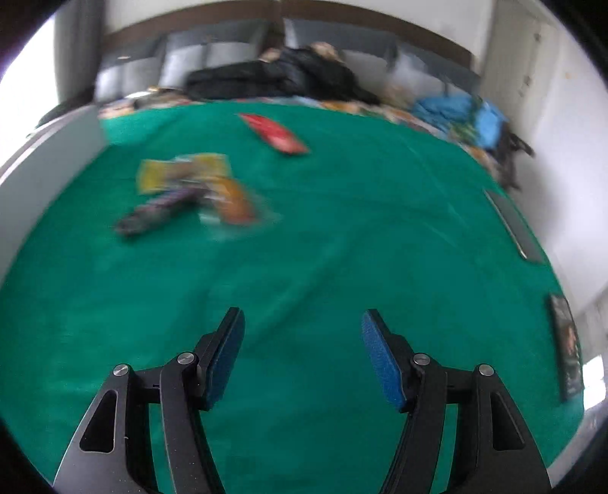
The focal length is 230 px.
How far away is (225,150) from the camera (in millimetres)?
274

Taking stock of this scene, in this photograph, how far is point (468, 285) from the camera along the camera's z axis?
17.1cm

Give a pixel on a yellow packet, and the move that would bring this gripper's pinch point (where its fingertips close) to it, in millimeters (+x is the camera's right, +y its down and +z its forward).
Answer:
(179,173), offset (-135, -123, 92)

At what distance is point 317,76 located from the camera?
70.0cm

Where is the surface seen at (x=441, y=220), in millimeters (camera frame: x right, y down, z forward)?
(156, -35, 225)

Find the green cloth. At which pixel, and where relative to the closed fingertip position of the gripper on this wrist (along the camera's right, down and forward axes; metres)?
(342, 247), offset (0.032, -0.040, 0.055)

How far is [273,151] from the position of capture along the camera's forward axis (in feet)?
0.916

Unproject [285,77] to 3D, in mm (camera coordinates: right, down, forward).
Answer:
(-61, -694, 745)

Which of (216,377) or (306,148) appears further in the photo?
(306,148)

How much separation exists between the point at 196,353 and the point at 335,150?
0.300 m

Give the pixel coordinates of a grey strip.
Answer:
(511,224)

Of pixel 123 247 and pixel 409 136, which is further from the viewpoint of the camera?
pixel 409 136

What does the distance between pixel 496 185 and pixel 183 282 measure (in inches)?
21.25

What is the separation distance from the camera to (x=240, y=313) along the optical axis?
0.350ft

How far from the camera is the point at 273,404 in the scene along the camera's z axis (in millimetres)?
107

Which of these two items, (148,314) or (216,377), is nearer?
(216,377)

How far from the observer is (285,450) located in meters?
0.090

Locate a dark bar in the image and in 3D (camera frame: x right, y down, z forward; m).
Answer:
(156,212), at (-0.128, -0.034, 0.177)

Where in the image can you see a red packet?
(274,133)

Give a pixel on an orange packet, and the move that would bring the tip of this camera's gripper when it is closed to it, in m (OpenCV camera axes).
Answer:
[232,203], offset (-0.058, -0.076, 0.055)

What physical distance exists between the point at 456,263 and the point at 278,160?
0.225 m

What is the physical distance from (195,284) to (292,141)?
21.5 centimetres

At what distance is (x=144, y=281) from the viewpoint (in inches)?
5.65
